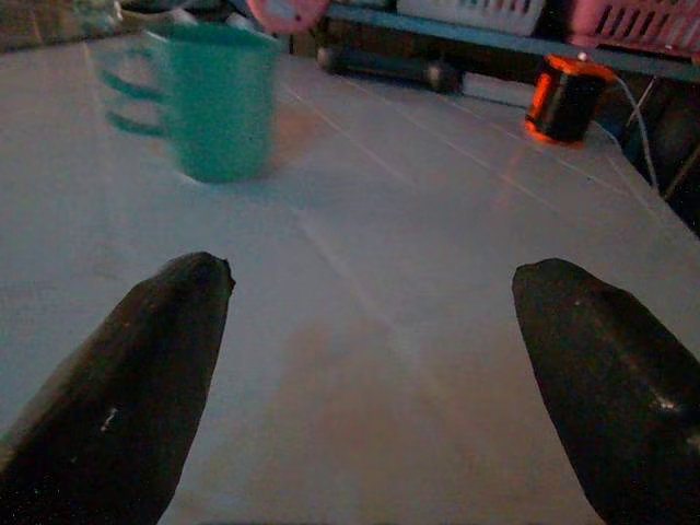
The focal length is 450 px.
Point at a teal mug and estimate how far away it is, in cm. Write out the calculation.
Location: (232, 125)
Opposite edges: (123, 95), (272, 108)
Apparent size = sqrt((272 - 123)^2 + (108 - 95)^2) = 150 px
Actual size ≈ 9.4 cm
Depth = focal length * actual size / apparent size = 450 * 9.4 / 150 = 28.2 cm
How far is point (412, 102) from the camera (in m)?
0.564
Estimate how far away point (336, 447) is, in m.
0.153
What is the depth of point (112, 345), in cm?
6.3
